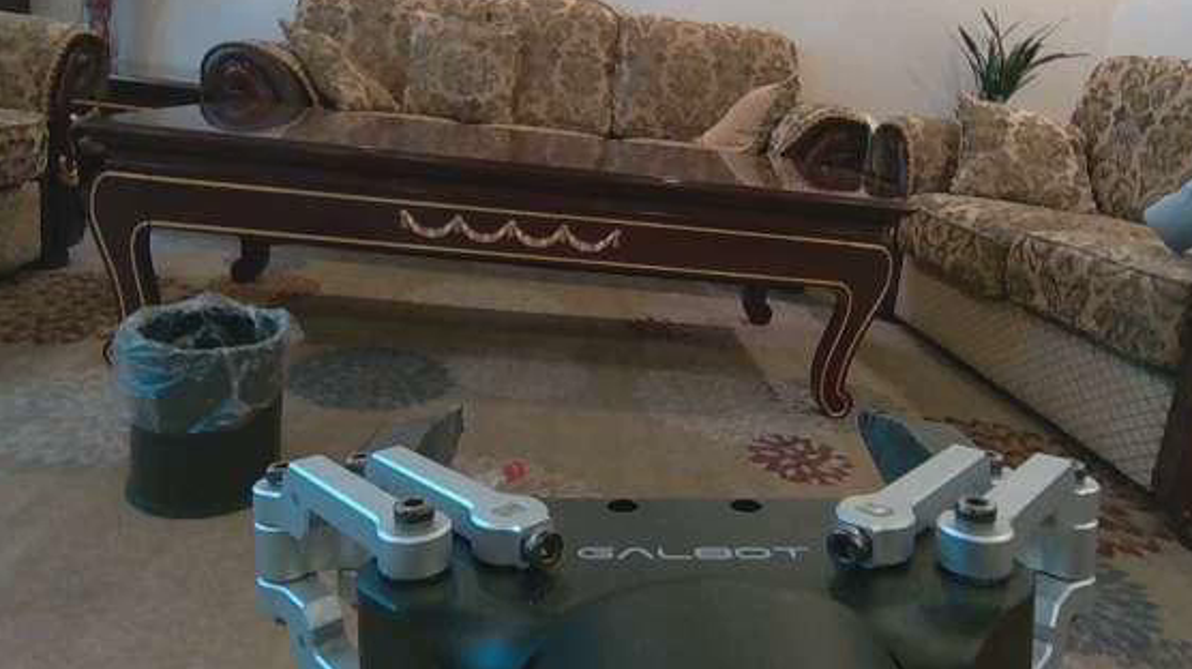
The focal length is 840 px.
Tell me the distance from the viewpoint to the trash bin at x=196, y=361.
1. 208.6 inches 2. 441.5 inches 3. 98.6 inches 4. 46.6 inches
4
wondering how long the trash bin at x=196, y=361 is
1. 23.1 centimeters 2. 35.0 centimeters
2
